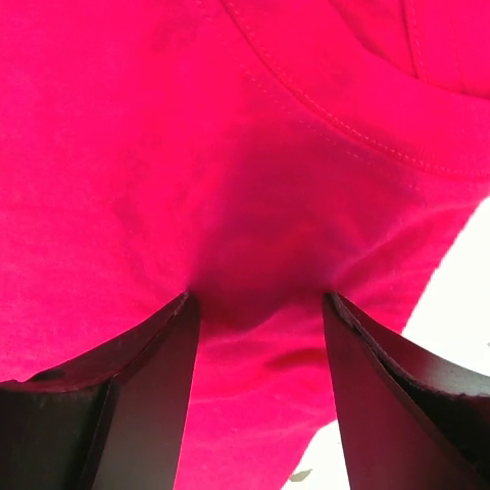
the crimson cloth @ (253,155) ahead of fingertips along the tool axis (metres): 0.014
